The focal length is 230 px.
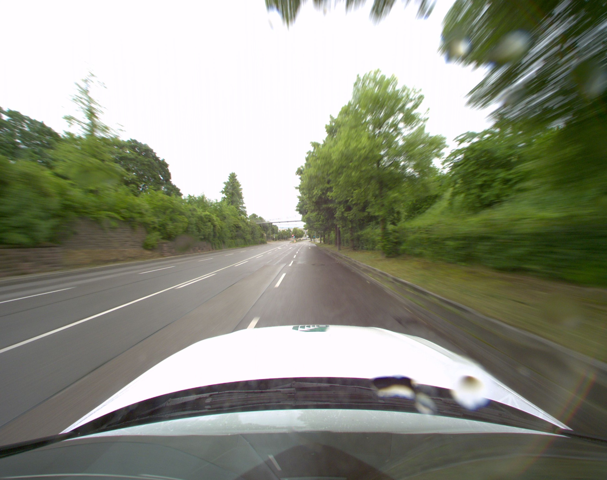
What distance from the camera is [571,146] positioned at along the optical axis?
333 cm

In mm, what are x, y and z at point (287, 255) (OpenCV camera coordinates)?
(-2009, 1588, 22335)

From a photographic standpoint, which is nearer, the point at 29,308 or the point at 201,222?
the point at 29,308

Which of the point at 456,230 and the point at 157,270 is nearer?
the point at 456,230

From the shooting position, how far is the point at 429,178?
11.4m

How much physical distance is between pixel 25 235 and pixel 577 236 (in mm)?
17452

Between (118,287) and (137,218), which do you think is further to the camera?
(137,218)

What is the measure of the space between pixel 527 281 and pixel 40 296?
470 inches

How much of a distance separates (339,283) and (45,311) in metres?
7.38

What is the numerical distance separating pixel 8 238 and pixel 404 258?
1624cm

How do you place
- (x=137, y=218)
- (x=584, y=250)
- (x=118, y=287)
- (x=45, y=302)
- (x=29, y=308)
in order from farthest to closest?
(x=137, y=218) → (x=118, y=287) → (x=45, y=302) → (x=29, y=308) → (x=584, y=250)

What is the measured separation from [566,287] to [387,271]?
4.56 m

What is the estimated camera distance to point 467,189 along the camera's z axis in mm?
13861

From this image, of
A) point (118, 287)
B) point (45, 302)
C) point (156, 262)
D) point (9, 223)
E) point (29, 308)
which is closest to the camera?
point (29, 308)

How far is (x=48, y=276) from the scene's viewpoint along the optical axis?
965 centimetres

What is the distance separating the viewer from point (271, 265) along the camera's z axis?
13403 millimetres

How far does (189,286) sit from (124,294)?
1691 millimetres

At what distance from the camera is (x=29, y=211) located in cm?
980

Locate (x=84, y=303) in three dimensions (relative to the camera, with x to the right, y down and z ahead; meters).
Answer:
(-5.46, 1.57, 5.55)

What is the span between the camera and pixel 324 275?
31.7 feet

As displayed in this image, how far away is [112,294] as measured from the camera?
21.2 feet

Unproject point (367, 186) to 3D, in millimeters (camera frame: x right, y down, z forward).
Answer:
(3577, -3055, 13508)

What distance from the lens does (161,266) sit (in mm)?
13224
